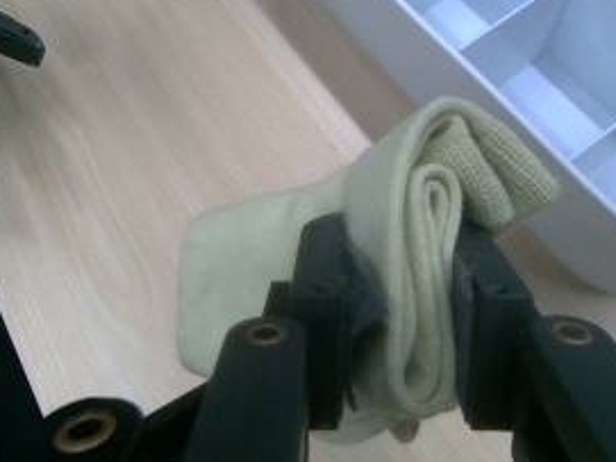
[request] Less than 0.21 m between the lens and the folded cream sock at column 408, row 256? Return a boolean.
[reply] True
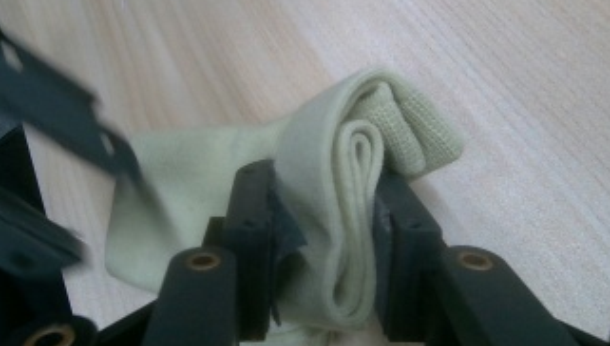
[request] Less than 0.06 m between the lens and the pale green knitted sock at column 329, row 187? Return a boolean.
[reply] False
